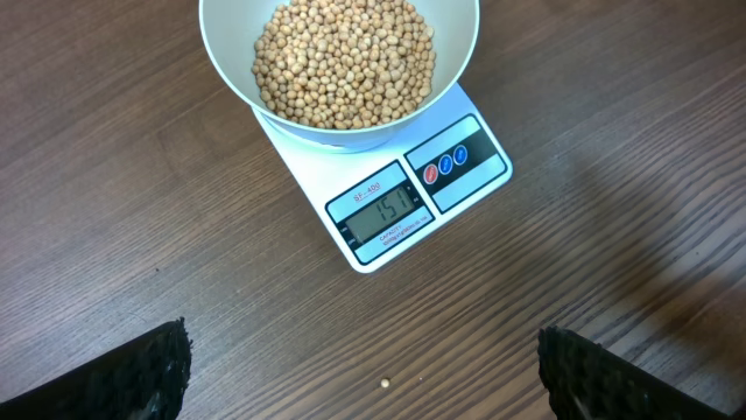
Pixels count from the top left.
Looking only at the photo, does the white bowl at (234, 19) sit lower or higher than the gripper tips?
In the photo, the white bowl at (234, 19) appears higher than the gripper tips.
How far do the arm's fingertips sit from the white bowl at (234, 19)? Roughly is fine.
10 inches, roughly.
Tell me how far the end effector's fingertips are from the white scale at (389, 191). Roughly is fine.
It measures 8 inches.
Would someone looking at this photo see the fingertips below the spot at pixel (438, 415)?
No.
